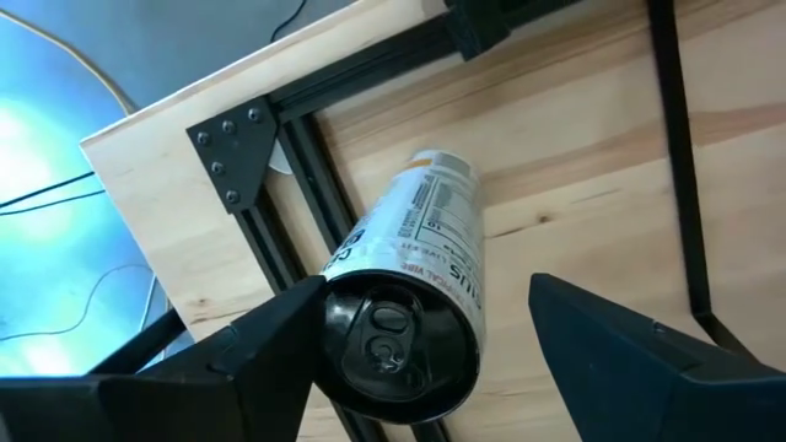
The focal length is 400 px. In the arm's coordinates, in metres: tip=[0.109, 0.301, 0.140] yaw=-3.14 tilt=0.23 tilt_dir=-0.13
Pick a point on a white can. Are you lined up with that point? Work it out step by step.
White can: at (405, 321)
Spot straight below the gripper: (432, 294)
Gap right in the image ≈ -0.005 m
Gap up in the image ≈ -0.002 m
Image right, in the arm's axes = (cos(yaw), sin(yaw)) = (cos(-3.14), sin(-3.14)) = (-1.000, -0.002)
Image up, in the arm's axes = (-sin(yaw), cos(yaw)) = (0.002, -1.000)
Move = gap right × image right + gap up × image up = -0.005 × (-1.000, -0.002) + (-0.002) × (0.002, -1.000) = (0.005, 0.002) m
New position = tip + move = (0.109, 0.301) + (0.005, 0.002) = (0.114, 0.303) m
Distance to move = √(0.005² + 0.002²) = 0.005 m
Lined up (within 0.02 m)? 0.005 < 0.02, so yes
